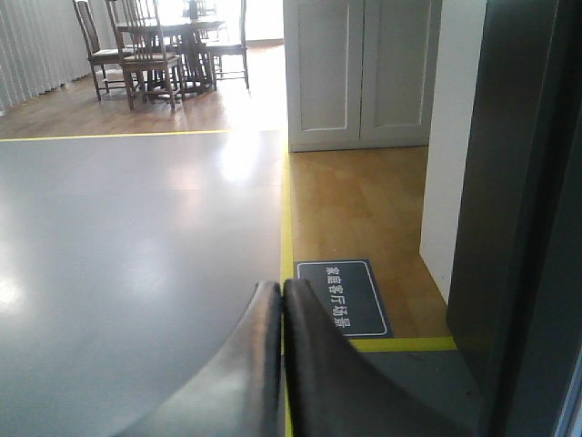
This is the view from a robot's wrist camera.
is the camera less than 0.1m away from the surface at x=313, y=407
Yes or no?
=> yes
What depth would a depth sensor at the camera report for the surface at x=198, y=171?
=> 2.77m
The surface at x=101, y=319 vs the surface at x=409, y=204, which is nearer the lens?
=> the surface at x=101, y=319
Estimate the distance between the camera and the surface at x=393, y=30.
=> 2.66m
I want to know how far the surface at x=253, y=364 is from the camera.
=> 0.08m
depth from camera for the surface at x=485, y=178
=> 1.06m
